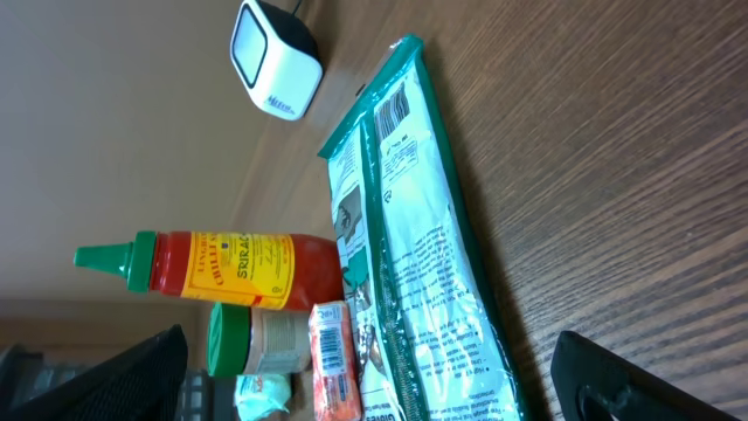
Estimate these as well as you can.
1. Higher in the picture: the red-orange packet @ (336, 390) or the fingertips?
the fingertips
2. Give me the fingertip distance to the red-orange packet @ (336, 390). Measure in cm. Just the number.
15.4
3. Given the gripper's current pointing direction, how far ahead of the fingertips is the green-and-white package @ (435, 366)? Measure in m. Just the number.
0.064
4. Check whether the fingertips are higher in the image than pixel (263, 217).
no
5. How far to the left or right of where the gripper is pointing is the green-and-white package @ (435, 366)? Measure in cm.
3.1 right
